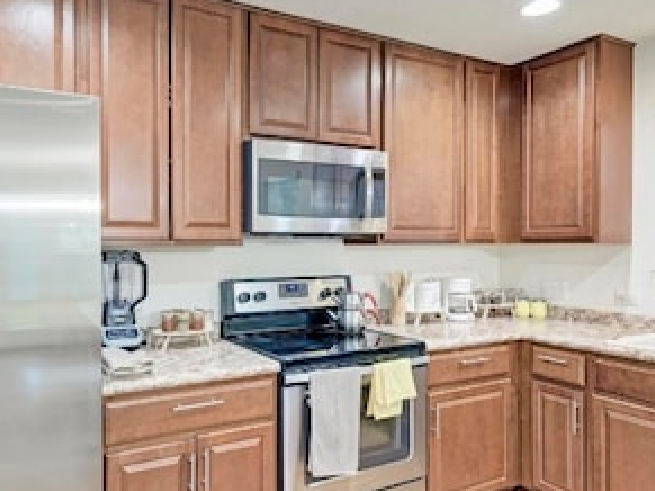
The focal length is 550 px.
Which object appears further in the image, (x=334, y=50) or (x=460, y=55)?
(x=460, y=55)

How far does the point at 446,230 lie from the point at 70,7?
223cm

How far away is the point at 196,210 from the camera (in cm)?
235

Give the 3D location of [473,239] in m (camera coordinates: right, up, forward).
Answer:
(0.83, 0.04, 3.39)

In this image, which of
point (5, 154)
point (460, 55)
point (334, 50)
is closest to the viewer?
point (5, 154)

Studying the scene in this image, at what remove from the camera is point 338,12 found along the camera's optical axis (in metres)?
2.61

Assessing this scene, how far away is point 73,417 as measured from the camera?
1.47 metres

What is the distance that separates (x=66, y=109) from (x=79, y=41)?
2.43 feet

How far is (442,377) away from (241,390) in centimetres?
107

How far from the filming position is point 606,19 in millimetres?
2849

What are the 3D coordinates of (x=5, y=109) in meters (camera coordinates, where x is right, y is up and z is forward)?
(-0.86, 0.36, 1.37)

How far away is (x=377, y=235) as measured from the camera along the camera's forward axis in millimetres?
2921

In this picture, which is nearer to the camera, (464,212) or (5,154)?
(5,154)

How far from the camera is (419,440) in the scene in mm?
2598

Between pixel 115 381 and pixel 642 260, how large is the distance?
2820 mm

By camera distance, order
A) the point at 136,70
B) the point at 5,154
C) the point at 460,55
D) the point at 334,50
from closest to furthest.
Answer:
the point at 5,154, the point at 136,70, the point at 334,50, the point at 460,55

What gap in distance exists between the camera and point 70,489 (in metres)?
1.48

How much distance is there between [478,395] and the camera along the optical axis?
9.42 ft

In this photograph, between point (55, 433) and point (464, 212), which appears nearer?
point (55, 433)

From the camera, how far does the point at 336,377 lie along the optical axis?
2285 mm

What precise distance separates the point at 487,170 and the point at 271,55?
1564 millimetres

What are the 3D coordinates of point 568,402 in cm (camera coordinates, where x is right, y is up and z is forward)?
(114, -76, 285)

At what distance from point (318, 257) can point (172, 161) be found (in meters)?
1.06
